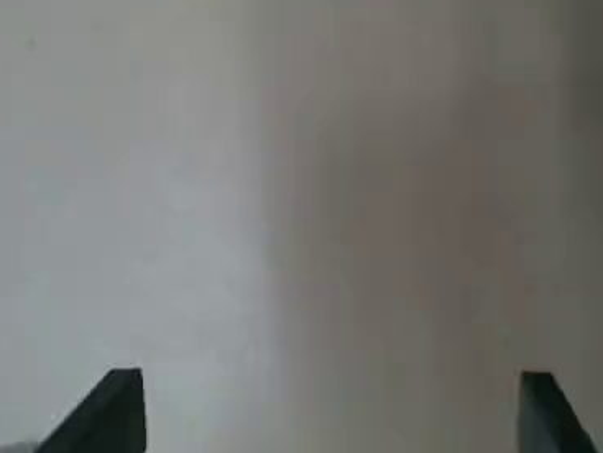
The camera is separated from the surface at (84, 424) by 12.2 cm.
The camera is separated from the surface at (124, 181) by 34.6 cm.
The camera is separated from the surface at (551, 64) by 32.1 cm.
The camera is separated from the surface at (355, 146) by 33.6 cm.
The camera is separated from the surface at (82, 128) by 34.3 cm.
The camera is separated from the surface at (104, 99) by 33.9 cm.
